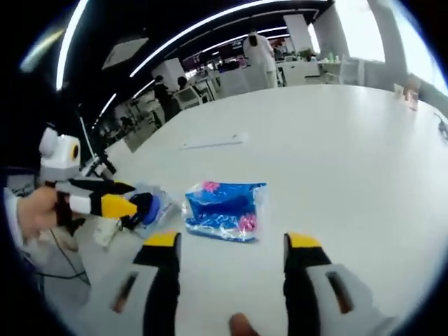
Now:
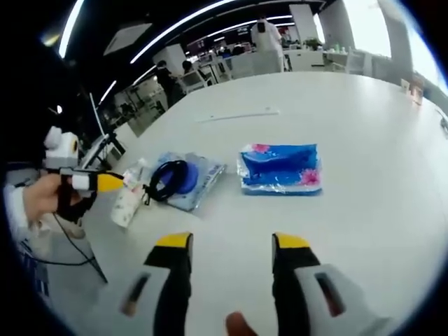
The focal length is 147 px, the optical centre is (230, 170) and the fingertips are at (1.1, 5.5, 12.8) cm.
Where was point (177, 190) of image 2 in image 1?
[142, 220]
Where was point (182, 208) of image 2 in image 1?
[142, 237]
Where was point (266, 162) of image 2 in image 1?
[207, 205]
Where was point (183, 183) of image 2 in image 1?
[146, 215]
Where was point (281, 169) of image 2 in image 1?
[223, 212]
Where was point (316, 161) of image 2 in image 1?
[255, 206]
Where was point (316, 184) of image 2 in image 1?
[253, 230]
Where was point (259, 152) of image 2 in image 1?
[208, 192]
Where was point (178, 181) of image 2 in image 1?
[144, 212]
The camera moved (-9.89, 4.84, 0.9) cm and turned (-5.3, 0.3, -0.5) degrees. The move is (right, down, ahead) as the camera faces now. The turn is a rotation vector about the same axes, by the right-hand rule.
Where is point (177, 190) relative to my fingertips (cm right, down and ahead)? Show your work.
Same point in image 1: (142, 220)
Lens distortion: too large to triangulate
Depth ~ 27.5 cm
Right of the camera ~ -10.4 cm
Down from the camera ~ 3.9 cm
From the fingertips = (right, down, depth) - fingertips = (-10.4, 3.9, 27.5) - (1.1, 5.5, 12.8) = (-11.5, -1.6, 14.7) cm
Is that point where the fingertips would close? no
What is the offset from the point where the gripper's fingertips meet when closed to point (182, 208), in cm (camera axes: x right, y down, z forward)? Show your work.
Same point in image 1: (142, 237)
Lens distortion: too large to triangulate
Depth ~ 25.0 cm
Right of the camera ~ -8.7 cm
Down from the camera ~ 6.9 cm
From the fingertips = (right, down, depth) - fingertips = (-8.7, 6.9, 25.0) - (1.1, 5.5, 12.8) = (-9.8, 1.4, 12.2) cm
Is that point where the fingertips would close? no
